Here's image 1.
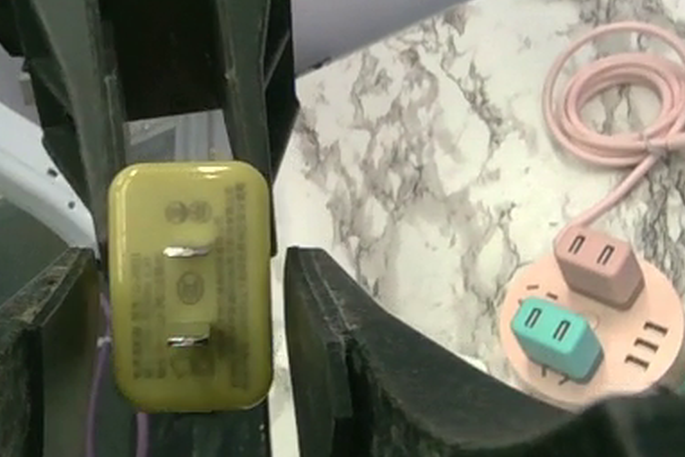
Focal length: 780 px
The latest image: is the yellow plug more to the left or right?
left
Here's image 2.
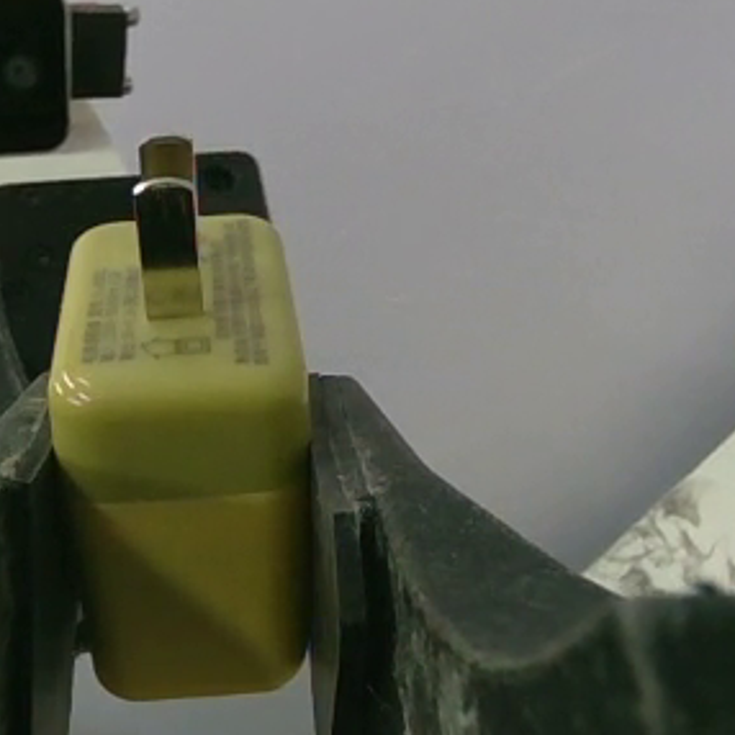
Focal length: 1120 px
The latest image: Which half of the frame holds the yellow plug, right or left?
left
